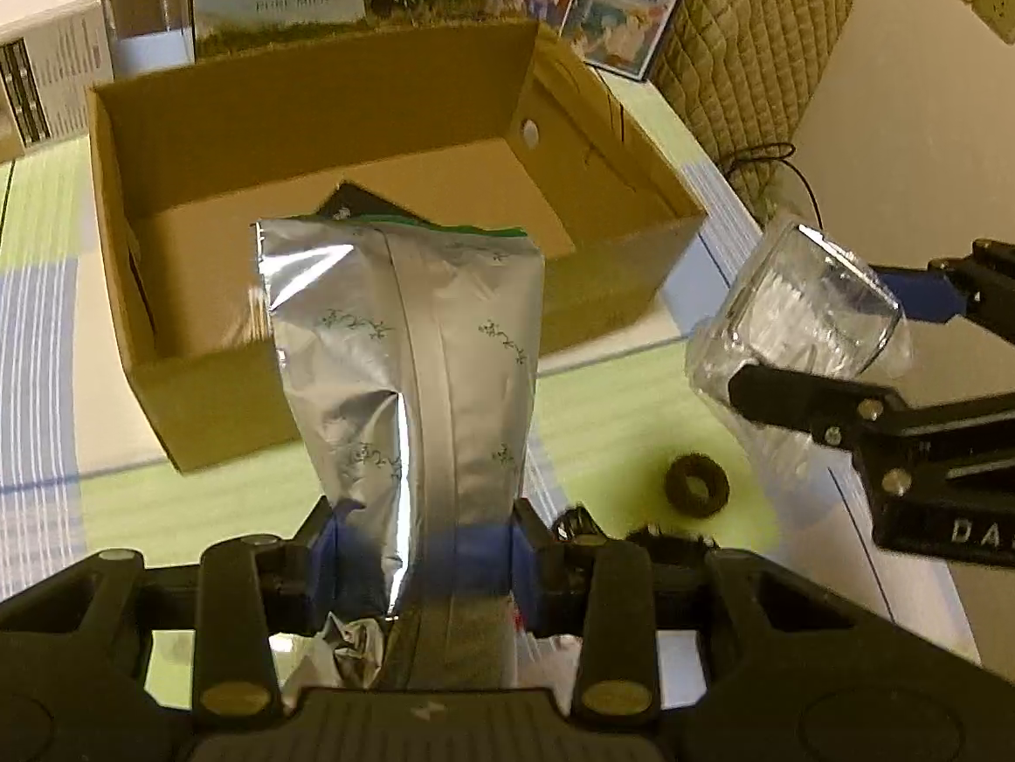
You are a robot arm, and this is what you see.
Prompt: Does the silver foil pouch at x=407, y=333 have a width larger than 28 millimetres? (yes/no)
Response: Yes

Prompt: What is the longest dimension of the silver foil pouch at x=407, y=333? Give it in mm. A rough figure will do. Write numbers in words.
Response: Eighty-three millimetres

